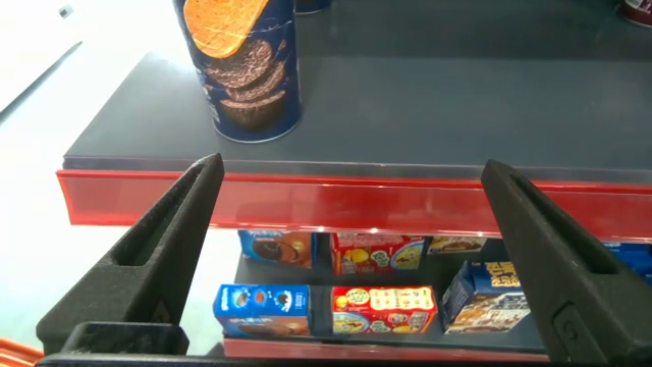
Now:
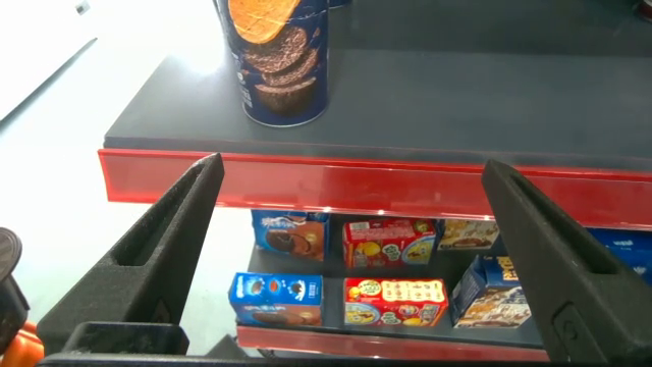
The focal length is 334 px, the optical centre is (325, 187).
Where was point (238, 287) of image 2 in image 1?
[223, 300]
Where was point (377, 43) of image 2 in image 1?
[355, 49]
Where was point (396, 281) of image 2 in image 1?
[385, 289]
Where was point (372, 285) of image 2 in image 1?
[360, 294]
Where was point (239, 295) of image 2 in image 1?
[224, 307]
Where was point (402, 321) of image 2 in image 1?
[392, 329]
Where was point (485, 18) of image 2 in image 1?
[466, 21]
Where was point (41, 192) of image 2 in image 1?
[26, 200]
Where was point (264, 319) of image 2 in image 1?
[251, 331]
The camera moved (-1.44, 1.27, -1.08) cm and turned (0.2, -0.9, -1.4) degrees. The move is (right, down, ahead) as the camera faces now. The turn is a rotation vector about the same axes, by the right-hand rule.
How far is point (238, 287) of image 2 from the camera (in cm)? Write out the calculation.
Same point in image 1: (223, 300)
Lens distortion: small
Corrected for the turn = (223, 300) rotated by (-0.2, 0.9, 1.4) degrees = (226, 298)
Parallax in x = 226 - 238 = -12 px
Pixels from centre = 226 - 325 = -99 px
Depth = (focal length * move right - pixels from centre * move ahead) / parallax = (334 * (-1.44) - (-99) * (-1.08)) / (-12) = (-480.96 - 106.92) / (-12) = -587.88 / (-12) = 49.0 cm
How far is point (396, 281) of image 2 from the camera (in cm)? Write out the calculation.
Same point in image 1: (385, 289)
Lens distortion: small
Corrected for the turn = (385, 289) rotated by (-0.2, 0.9, 1.4) degrees = (388, 292)
Parallax in y = 292 - 281 = 11 px
Pixels from centre = 292 - 187 = 105 px
Depth = (focal length * move down - pixels from centre * move ahead) / parallax = (334 * 1.27 - 105 * (-1.08)) / 11 = (424.18 - (-113.4)) / 11 = 537.58 / 11 = 48.9 cm
